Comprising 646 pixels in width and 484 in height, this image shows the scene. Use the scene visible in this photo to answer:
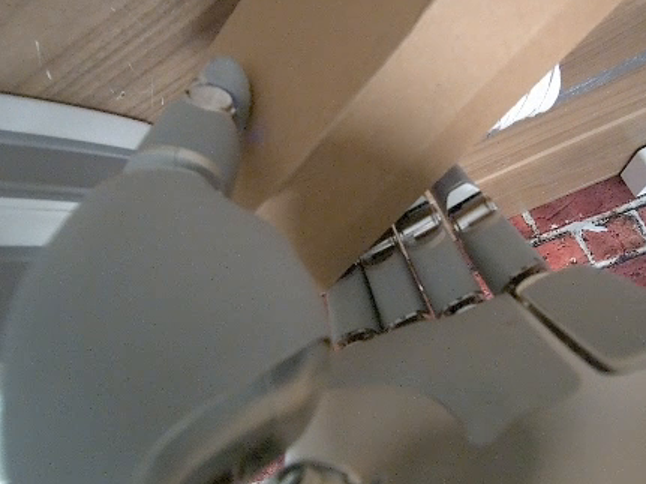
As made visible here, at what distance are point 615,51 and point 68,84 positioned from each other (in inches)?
17.17

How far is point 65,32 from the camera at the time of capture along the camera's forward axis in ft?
0.66

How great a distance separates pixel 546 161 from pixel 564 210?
163 millimetres

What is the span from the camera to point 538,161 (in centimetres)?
41.3

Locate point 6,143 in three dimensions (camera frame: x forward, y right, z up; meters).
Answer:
(0.205, -0.169, 0.050)

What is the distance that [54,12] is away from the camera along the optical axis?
0.632ft

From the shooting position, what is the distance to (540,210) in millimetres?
541

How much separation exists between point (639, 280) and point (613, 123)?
0.785 ft

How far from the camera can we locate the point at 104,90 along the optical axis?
23.2cm

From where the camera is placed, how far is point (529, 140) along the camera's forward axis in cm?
36.9

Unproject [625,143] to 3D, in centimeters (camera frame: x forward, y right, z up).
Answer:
(42.0, 42.8, 12.9)

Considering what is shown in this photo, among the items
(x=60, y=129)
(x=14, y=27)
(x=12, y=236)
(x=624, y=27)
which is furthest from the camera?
(x=624, y=27)

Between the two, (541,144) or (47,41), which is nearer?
(47,41)

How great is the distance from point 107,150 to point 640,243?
680 millimetres

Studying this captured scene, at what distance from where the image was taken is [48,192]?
19.5 centimetres

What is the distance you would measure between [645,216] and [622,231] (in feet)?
0.13

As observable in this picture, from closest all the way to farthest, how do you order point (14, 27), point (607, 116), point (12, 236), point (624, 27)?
1. point (12, 236)
2. point (14, 27)
3. point (624, 27)
4. point (607, 116)

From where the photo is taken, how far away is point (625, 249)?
47.3cm

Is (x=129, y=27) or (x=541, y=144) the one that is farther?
(x=541, y=144)

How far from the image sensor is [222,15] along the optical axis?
20.3 cm

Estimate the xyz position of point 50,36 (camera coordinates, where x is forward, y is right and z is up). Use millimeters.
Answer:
(201, -146, 103)

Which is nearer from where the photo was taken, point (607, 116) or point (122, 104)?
point (122, 104)

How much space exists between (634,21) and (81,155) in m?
0.43
